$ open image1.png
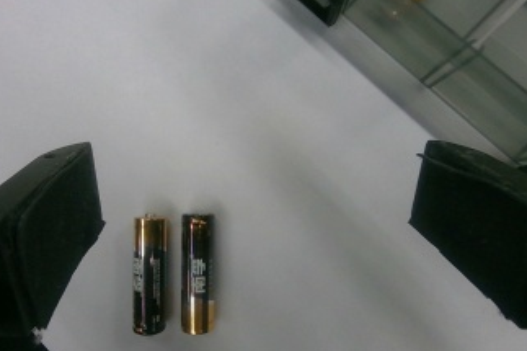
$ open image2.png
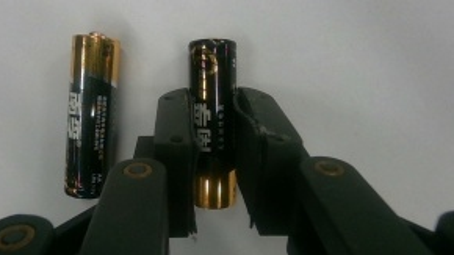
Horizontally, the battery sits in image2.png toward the left.
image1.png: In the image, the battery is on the left.
